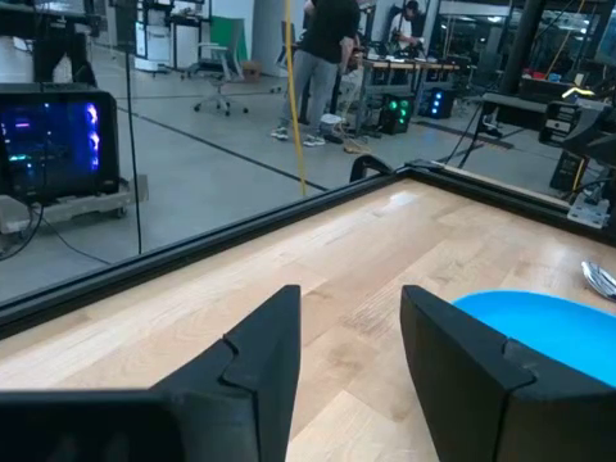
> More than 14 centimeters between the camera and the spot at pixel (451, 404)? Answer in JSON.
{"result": false}
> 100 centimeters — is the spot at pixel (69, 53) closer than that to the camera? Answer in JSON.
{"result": false}
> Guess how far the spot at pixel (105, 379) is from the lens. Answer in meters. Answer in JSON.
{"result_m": 0.284}
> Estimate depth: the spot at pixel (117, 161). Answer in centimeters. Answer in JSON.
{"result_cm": 223.5}
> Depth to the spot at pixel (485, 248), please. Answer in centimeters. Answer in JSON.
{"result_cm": 55.6}
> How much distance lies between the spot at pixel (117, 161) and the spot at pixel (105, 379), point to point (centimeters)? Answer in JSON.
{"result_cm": 219.2}
